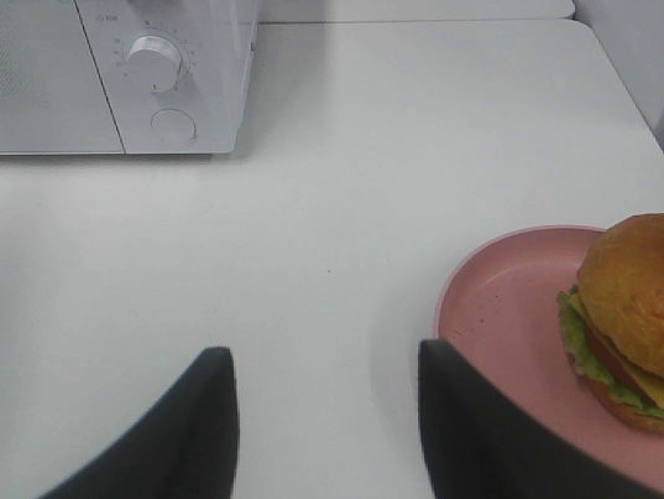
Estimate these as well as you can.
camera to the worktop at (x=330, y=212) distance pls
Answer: Roughly 49.0 cm.
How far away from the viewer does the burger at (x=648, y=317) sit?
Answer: It's about 32.2 cm away.
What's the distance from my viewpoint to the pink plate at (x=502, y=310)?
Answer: Its depth is about 41.9 cm.
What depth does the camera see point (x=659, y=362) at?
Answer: About 32.5 cm.
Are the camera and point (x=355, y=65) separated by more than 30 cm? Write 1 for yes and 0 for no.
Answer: 1
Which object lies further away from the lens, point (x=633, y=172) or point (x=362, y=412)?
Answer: The farther one is point (x=633, y=172).
